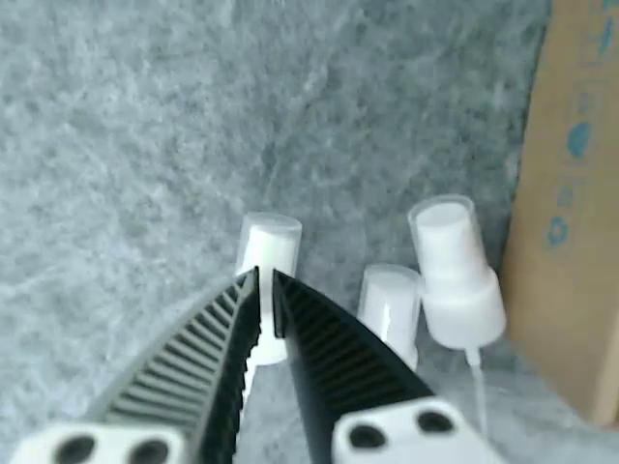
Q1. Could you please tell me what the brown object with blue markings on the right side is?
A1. A cardboard box

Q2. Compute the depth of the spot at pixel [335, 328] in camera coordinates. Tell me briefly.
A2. It's about 10.7 cm away.

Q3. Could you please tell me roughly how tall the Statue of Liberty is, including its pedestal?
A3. About 93 metres

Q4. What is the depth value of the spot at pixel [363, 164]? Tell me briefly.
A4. I'd say 12.9 cm.

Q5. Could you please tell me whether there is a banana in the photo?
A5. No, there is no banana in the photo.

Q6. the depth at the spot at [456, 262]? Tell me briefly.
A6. About 12.6 cm from the camera.

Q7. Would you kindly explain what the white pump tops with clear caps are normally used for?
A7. They are normally used to spray or dispense liquid from a bottle.

